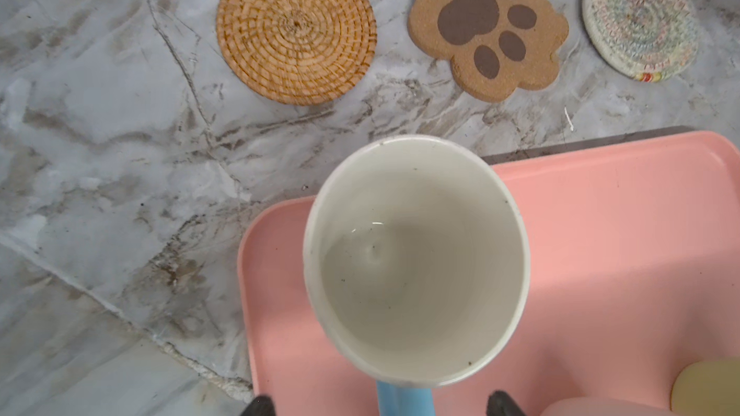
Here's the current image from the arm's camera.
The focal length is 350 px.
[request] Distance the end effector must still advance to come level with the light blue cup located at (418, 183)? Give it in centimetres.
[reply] 8.5 cm
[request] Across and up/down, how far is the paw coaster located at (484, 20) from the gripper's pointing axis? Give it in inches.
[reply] Right by 3.1 in, then up by 3.5 in
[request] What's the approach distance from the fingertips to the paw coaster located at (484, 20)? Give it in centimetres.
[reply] 23.3 cm
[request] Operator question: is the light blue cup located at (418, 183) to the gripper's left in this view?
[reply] No
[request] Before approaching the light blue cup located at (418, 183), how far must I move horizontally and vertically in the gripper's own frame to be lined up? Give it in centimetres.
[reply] Right by 1.8 cm, then up by 2.7 cm
